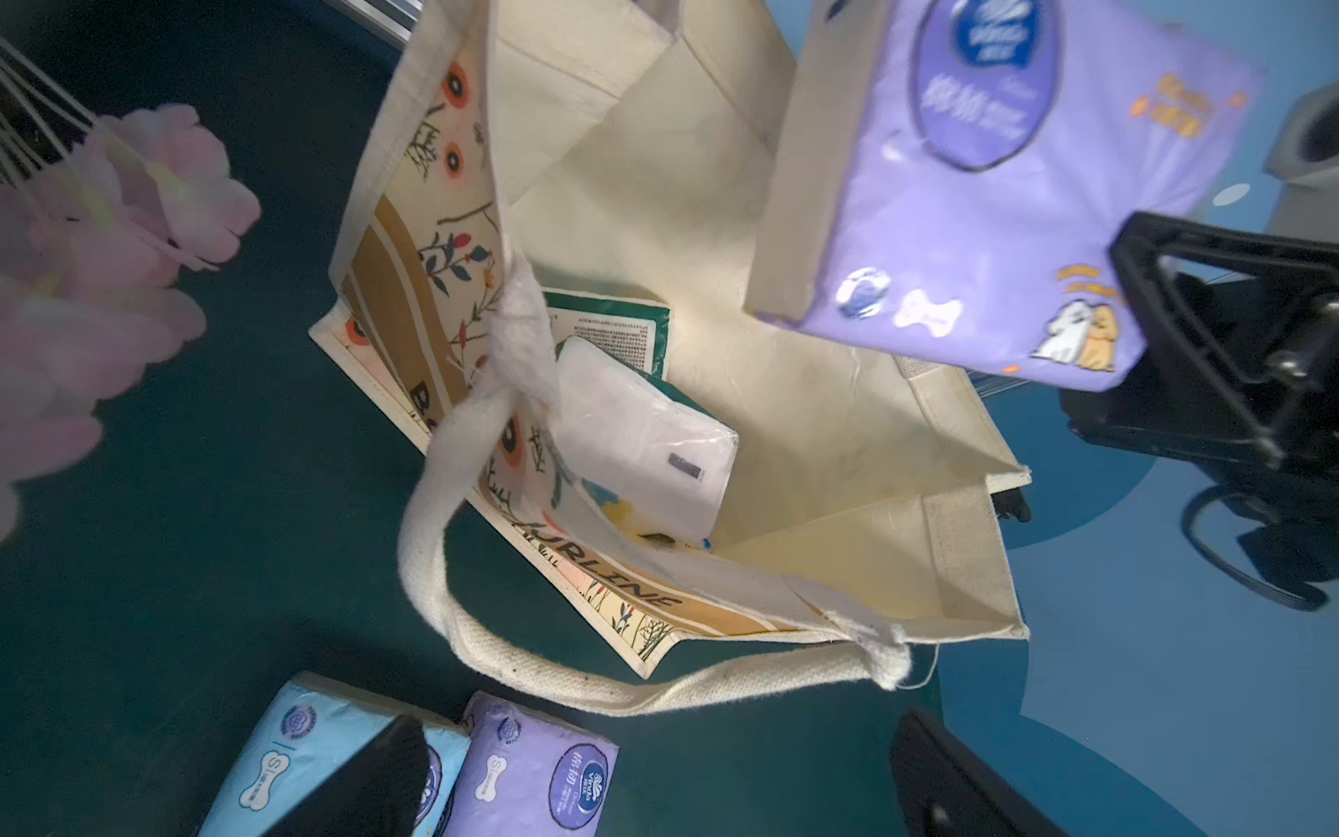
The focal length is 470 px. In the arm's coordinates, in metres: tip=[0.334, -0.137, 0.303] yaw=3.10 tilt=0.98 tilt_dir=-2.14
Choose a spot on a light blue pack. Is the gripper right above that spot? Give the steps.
Light blue pack: pixel (312, 752)
Going straight down, the gripper lands at: (408, 636)
Offset right in the image ≈ -0.046 m
Offset up in the image ≈ -0.047 m
Image right, in the arm's axes = (cos(yaw), sin(yaw)) = (cos(3.10), sin(3.10)) = (-0.999, 0.042)
Image up, in the arm's axes = (-sin(yaw), cos(yaw)) = (-0.042, -0.999)
Move = offset right × image right + offset up × image up = -0.046 × (-0.999, 0.042) + (-0.047) × (-0.042, -0.999) = (0.048, 0.045) m
Target = tip + move = (0.334, -0.137) + (0.048, 0.045) = (0.382, -0.092) m
Distance to move = √(0.048² + 0.045²) = 0.066 m
Lined up (within 0.02 m)? 0.066 ≥ 0.02, so no
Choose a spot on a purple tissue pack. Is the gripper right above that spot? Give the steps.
Purple tissue pack: pixel (977, 217)
Going straight down, the gripper lands at: (408, 636)
Offset right in the image ≈ 0.065 m
Offset up in the image ≈ 0.110 m
Image right, in the arm's axes = (cos(yaw), sin(yaw)) = (cos(3.10), sin(3.10)) = (-0.999, 0.042)
Image up, in the arm's axes = (-sin(yaw), cos(yaw)) = (-0.042, -0.999)
Move = offset right × image right + offset up × image up = 0.065 × (-0.999, 0.042) + 0.110 × (-0.042, -0.999) = (-0.070, -0.107) m
Target = tip + move = (0.334, -0.137) + (-0.070, -0.107) = (0.264, -0.244) m
Distance to move = √((-0.070)² + (-0.107)²) = 0.128 m
Lined up (within 0.02 m)? 0.128 ≥ 0.02, so no
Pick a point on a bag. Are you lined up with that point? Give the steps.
Bag: pixel (725, 182)
Going straight down, the gripper lands at: (408, 636)
Offset right in the image ≈ 0.084 m
Offset up in the image ≈ 0.222 m
Image right, in the arm's axes = (cos(yaw), sin(yaw)) = (cos(3.10), sin(3.10)) = (-0.999, 0.042)
Image up, in the arm's axes = (-sin(yaw), cos(yaw)) = (-0.042, -0.999)
Move = offset right × image right + offset up × image up = 0.084 × (-0.999, 0.042) + 0.222 × (-0.042, -0.999) = (-0.093, -0.218) m
Target = tip + move = (0.334, -0.137) + (-0.093, -0.218) = (0.241, -0.355) m
Distance to move = √((-0.093)² + (-0.218)²) = 0.237 m
Lined up (within 0.02 m)? 0.237 ≥ 0.02, so no
